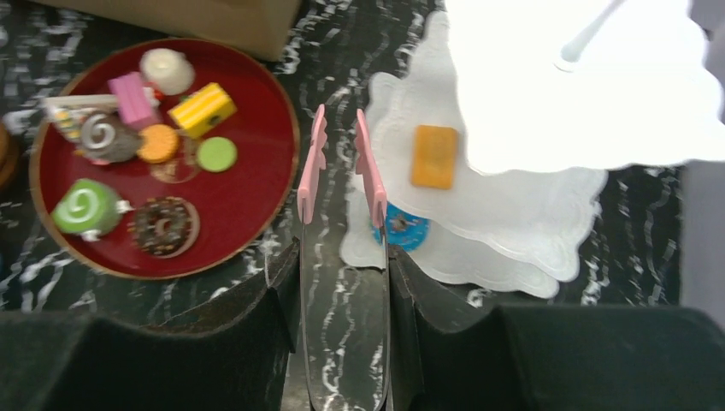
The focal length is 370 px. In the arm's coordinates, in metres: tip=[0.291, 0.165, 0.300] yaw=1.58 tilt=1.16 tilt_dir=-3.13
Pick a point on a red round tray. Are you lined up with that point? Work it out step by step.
Red round tray: at (238, 196)
Going straight down, the gripper lands at: (353, 296)
Error right in the picture ≈ -0.137 m
Error up in the picture ≈ 0.116 m
Picture right, in the arm's axes = (cos(yaw), sin(yaw)) = (cos(1.58), sin(1.58)) = (-0.009, 1.000)
Picture up, in the arm's axes = (-sin(yaw), cos(yaw)) = (-1.000, -0.009)
Move = error right × picture right + error up × picture up = -0.137 × (-0.009, 1.000) + 0.116 × (-1.000, -0.009) = (-0.115, -0.138) m
Target = tip + move = (0.291, 0.165) + (-0.115, -0.138) = (0.176, 0.027) m
Length of the move = √((-0.115)² + (-0.138)²) = 0.180 m
Lined up (within 0.02 m)? 0.180 ≥ 0.02, so no
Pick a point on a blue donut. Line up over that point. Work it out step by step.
Blue donut: at (406, 227)
Going straight down, the gripper lands at: (353, 296)
Error right in the picture ≈ 0.061 m
Error up in the picture ≈ 0.072 m
Picture right, in the arm's axes = (cos(yaw), sin(yaw)) = (cos(1.58), sin(1.58)) = (-0.009, 1.000)
Picture up, in the arm's axes = (-sin(yaw), cos(yaw)) = (-1.000, -0.009)
Move = error right × picture right + error up × picture up = 0.061 × (-0.009, 1.000) + 0.072 × (-1.000, -0.009) = (-0.073, 0.060) m
Target = tip + move = (0.291, 0.165) + (-0.073, 0.060) = (0.218, 0.225) m
Length of the move = √((-0.073)² + 0.060²) = 0.094 m
Lined up already (within 0.02 m)? 0.094 ≥ 0.02, so no
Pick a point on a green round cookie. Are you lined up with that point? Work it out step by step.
Green round cookie: at (215, 154)
Going straight down, the gripper lands at: (353, 296)
Error right in the picture ≈ -0.166 m
Error up in the picture ≈ 0.166 m
Picture right, in the arm's axes = (cos(yaw), sin(yaw)) = (cos(1.58), sin(1.58)) = (-0.009, 1.000)
Picture up, in the arm's axes = (-sin(yaw), cos(yaw)) = (-1.000, -0.009)
Move = error right × picture right + error up × picture up = -0.166 × (-0.009, 1.000) + 0.166 × (-1.000, -0.009) = (-0.165, -0.167) m
Target = tip + move = (0.291, 0.165) + (-0.165, -0.167) = (0.126, -0.002) m
Length of the move = √((-0.165)² + (-0.167)²) = 0.235 m
Lined up (within 0.02 m)? 0.235 ≥ 0.02, so no
